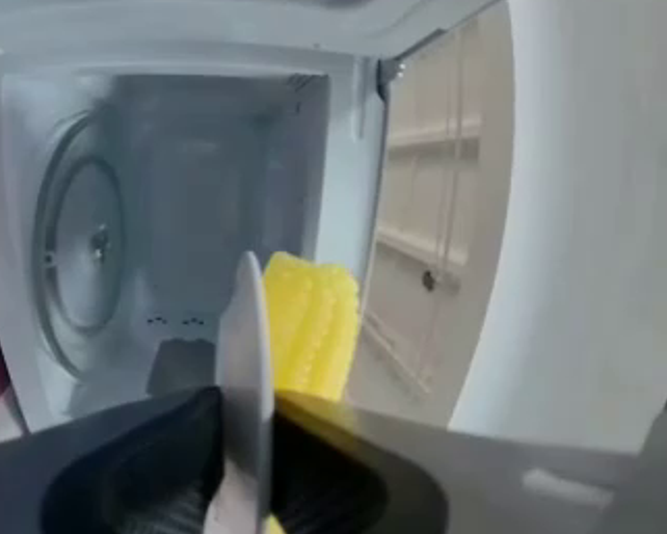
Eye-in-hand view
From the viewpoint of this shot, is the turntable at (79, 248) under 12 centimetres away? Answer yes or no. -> no
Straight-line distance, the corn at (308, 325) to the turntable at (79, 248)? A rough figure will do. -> 21 centimetres
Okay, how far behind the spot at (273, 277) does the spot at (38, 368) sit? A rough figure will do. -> 2 centimetres
